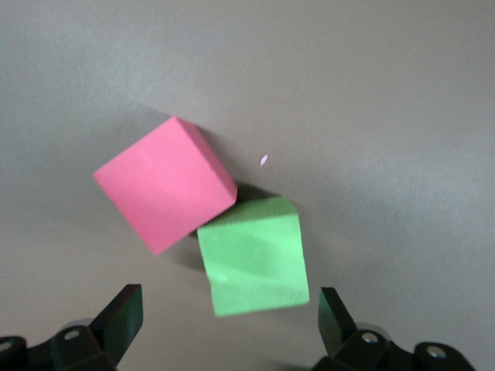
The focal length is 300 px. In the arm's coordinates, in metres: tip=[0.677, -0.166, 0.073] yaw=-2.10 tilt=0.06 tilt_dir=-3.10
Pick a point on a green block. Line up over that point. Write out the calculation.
Green block: at (254, 265)
Where the gripper would land: (231, 286)
Offset right in the picture ≈ 0.014 m
Offset up in the picture ≈ 0.013 m
Picture right, in the arm's axes = (cos(yaw), sin(yaw)) = (cos(-2.10), sin(-2.10)) = (-0.505, -0.863)
Picture up, in the arm's axes = (-sin(yaw), cos(yaw)) = (0.863, -0.505)
Move = offset right * picture right + offset up * picture up = 0.014 * (-0.505, -0.863) + 0.013 * (0.863, -0.505) = (0.004, -0.019) m
Goal = tip + move = (0.677, -0.166) + (0.004, -0.019) = (0.681, -0.185) m
Distance to move = sqrt(0.004^2 + (-0.019)^2) = 0.019 m
Already lined up (within 0.02 m)? 0.019 < 0.02, so yes
